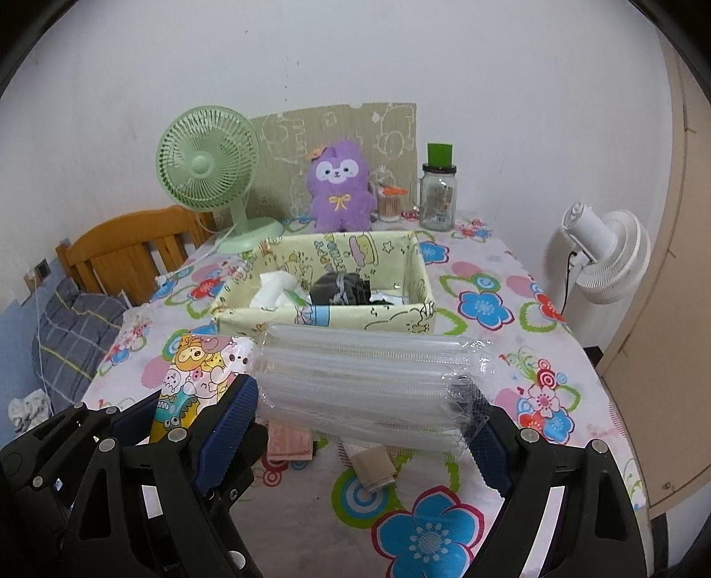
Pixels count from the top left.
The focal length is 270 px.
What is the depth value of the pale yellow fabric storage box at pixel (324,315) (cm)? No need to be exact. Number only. 21
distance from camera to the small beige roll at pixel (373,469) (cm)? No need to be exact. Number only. 18
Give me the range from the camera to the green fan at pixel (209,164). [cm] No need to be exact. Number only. 39
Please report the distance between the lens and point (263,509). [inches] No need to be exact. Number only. 7
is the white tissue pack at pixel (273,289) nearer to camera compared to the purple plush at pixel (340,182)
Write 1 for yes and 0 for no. 1
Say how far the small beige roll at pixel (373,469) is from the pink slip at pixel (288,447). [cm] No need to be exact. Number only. 7
